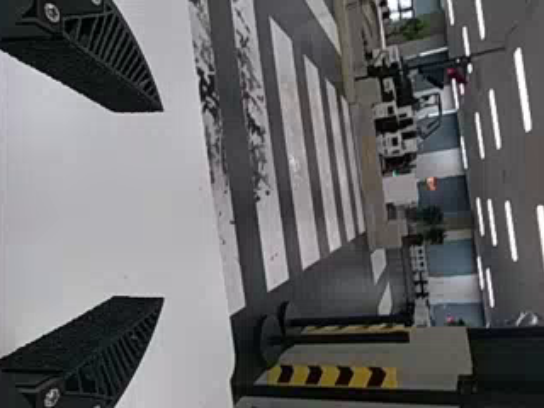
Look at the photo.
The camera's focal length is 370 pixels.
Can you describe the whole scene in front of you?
The view is turned on its side, with two black ribbed fingers over a plain white surface. Beyond it is a grey floor with wide white stripes like a pedestrian crossing, and a structure with yellow and black striped markings. Farther back is a large indoor space with equipment, some plants, blue-grey and white wall panels, and rows of bright strip lights on a dark ceiling.
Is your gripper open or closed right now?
Open
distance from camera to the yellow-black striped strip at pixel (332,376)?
About 7.1 ft
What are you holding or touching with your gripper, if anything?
Nothing that can be seen
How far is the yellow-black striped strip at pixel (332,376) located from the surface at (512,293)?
About 25.6 ft
